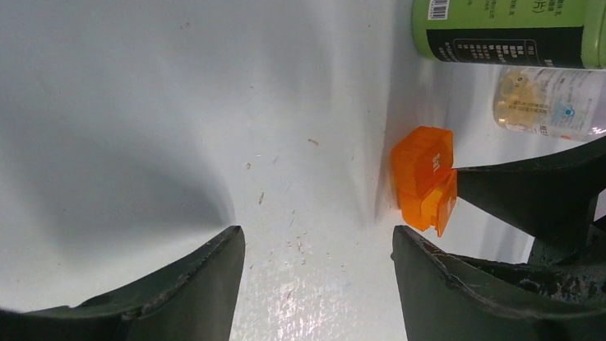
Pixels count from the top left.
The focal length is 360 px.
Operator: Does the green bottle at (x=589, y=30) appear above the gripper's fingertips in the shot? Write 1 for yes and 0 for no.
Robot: 1.
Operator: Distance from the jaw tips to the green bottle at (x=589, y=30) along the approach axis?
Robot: Around 5.3 cm to go.
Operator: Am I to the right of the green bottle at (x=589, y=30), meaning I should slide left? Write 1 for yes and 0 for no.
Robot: 0
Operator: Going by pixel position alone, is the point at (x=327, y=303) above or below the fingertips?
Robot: In the 2D image, the point at (x=327, y=303) is below the fingertips.
